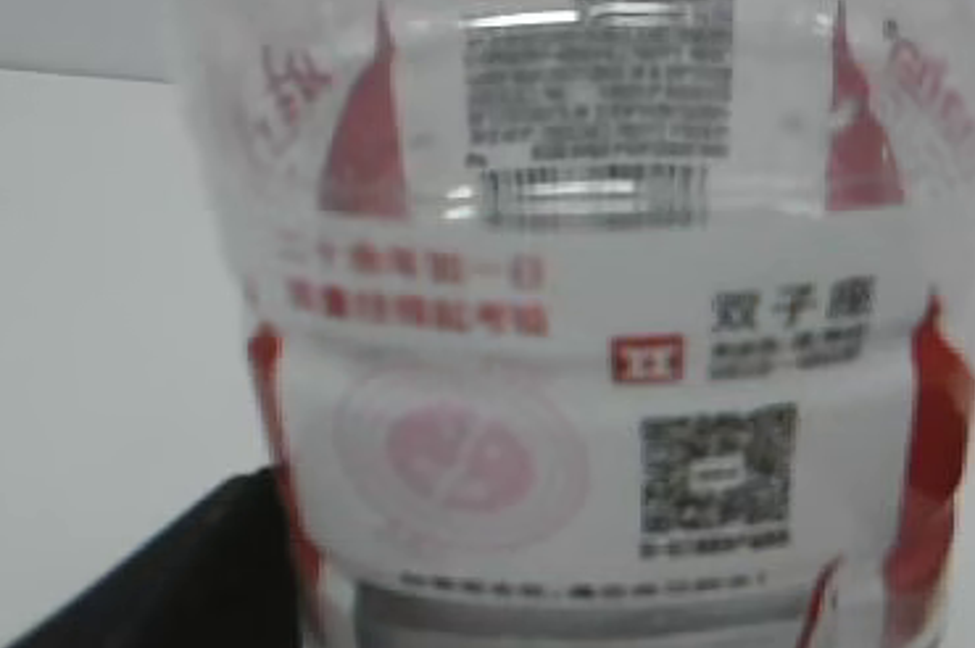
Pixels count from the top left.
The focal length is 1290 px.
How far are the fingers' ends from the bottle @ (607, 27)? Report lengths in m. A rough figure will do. 0.30 m
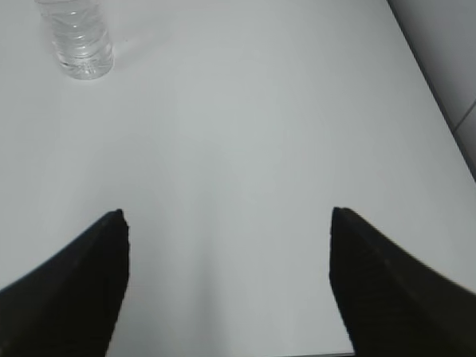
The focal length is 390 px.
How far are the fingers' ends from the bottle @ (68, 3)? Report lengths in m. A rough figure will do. 0.35 m
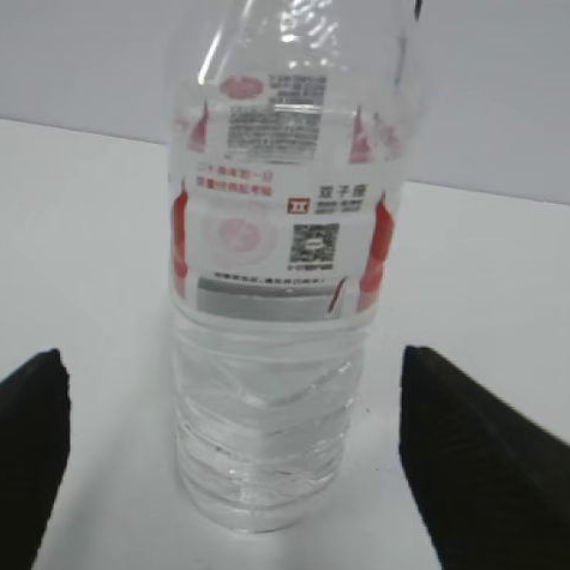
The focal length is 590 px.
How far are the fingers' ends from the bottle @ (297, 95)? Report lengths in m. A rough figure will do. 0.34 m
